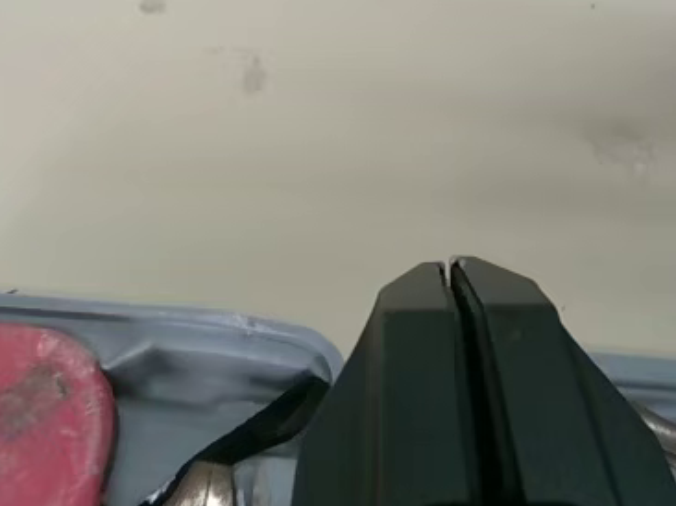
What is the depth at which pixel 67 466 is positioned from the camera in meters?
0.170

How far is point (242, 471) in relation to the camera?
17.6 centimetres

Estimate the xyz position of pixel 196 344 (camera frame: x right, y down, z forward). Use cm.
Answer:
(-3.6, 2.3, 18.8)

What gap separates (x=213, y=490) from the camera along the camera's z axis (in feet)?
0.560

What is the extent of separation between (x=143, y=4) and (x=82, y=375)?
0.160m

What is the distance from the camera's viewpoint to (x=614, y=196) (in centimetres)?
24.2

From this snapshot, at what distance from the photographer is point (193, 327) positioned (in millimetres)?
190

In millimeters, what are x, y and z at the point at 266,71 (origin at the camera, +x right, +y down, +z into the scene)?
(-26, -67, 264)

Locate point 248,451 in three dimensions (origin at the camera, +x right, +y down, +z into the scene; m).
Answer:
(-0.022, 0.048, 0.178)

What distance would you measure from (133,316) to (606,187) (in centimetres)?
16.0

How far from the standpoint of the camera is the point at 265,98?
0.844ft

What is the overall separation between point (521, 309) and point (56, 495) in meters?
0.131

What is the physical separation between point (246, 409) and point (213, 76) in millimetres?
130

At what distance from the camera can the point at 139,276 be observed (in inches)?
8.67

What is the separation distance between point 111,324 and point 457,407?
14.4 cm

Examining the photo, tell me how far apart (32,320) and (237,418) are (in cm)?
5.9

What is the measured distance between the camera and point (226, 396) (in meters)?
0.186

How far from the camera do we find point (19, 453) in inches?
6.67
